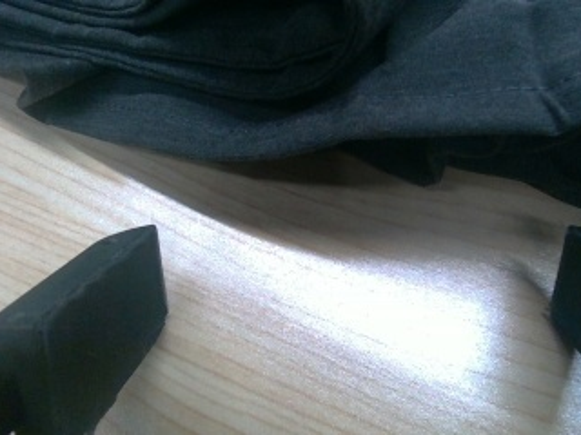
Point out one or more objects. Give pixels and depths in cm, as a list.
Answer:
- stitched hem (445, 82): 6.7 cm

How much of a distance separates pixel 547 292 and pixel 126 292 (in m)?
0.098

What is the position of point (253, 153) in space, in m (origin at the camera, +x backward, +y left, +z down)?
(-0.094, 0.008, -0.015)

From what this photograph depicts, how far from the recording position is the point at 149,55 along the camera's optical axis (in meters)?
0.102

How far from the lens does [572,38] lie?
0.059m

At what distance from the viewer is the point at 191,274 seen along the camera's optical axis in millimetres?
107

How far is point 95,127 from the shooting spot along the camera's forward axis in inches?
4.83

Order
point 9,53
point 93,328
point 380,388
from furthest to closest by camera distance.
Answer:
point 9,53 → point 380,388 → point 93,328

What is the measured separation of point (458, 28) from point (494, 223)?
5.9 cm

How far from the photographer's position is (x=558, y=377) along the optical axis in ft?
0.286

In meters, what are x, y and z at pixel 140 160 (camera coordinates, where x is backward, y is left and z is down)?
(-0.126, 0.046, -0.018)

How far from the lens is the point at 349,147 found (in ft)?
0.393

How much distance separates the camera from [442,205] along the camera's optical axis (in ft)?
0.360

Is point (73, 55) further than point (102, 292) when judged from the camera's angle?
Yes

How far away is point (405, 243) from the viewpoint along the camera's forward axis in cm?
10.6

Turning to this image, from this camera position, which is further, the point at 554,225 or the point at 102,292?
the point at 554,225

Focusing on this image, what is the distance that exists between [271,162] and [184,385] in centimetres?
6.5
